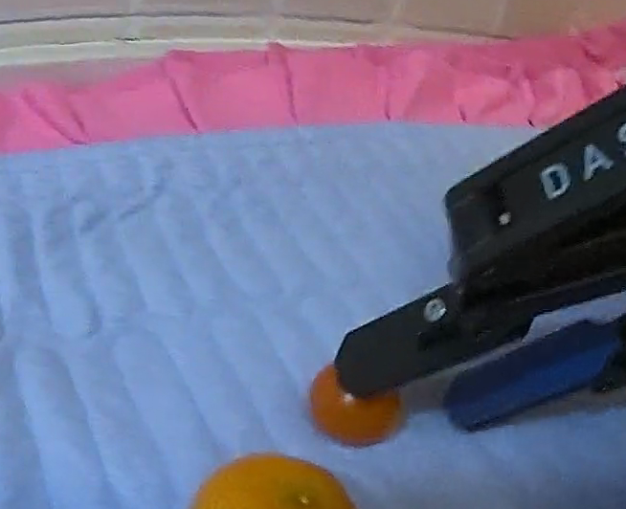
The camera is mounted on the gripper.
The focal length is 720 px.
Query: The spot at pixel x=189, y=428 and the spot at pixel x=378, y=248: which is further from the camera?
Result: spot at pixel x=378, y=248
Query: What is the depth value of the spot at pixel x=248, y=350, in centimeters? Round it. Leave out the unit.
Result: 21
Query: I'd like the distance from the camera to the spot at pixel x=302, y=377. (in centimeters) Round it. Leave out the unit.
Result: 21
Query: depth of the spot at pixel x=300, y=507
(in centimeters) Round it. Leave out the unit.
Result: 14
Query: Could you figure out which of the spot at pixel x=270, y=275 and the spot at pixel x=243, y=136 is farther away?
Result: spot at pixel x=243, y=136
